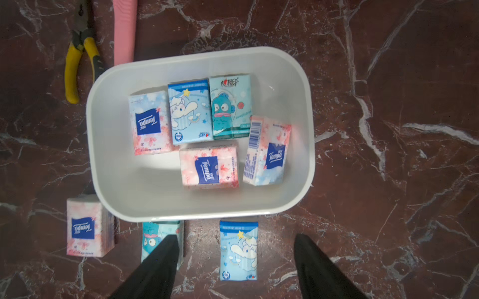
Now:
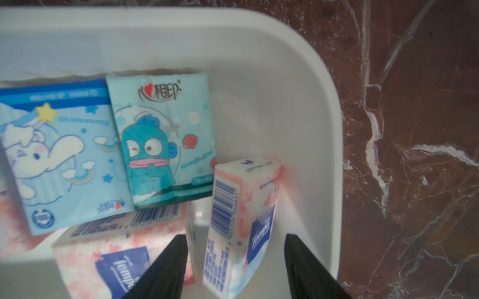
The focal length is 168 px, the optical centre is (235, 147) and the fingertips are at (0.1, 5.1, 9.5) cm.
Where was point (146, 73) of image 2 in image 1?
[224, 76]
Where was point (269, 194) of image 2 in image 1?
[280, 134]
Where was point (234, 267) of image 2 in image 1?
[259, 163]
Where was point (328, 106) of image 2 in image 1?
[304, 89]
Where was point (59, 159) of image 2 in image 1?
[188, 111]
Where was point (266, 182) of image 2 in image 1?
[277, 124]
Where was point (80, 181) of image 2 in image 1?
[194, 121]
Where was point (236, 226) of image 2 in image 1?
[260, 141]
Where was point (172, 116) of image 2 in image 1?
[233, 93]
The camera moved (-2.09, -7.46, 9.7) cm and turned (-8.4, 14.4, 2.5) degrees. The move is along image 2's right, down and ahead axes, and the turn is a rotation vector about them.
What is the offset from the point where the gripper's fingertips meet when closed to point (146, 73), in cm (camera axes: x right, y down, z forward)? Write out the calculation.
In image 1: (224, 76)
Lens distortion: small, but non-square pixels can throw off triangulation
Depth by eye ≈ 9.1 cm
Right of the camera ≈ -4.8 cm
Down from the camera ≈ -3.7 cm
From the fingertips = (right, down, depth) - fingertips = (-4.8, -3.7, 9.1) - (0.1, 5.1, 9.5) = (-4.9, -8.8, -0.4) cm
Would the fingertips close on that exact spot? no
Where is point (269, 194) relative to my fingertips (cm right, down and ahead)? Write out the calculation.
In image 1: (280, 134)
Lens distortion: small, but non-square pixels can throw off triangulation
Depth by eye ≈ 11.0 cm
Right of the camera ≈ 2.2 cm
Down from the camera ≈ 2.9 cm
From the fingertips = (right, down, depth) - fingertips = (2.2, 2.9, 11.0) - (0.1, 5.1, 9.5) = (2.1, -2.2, 1.5) cm
Would the fingertips close on that exact spot? no
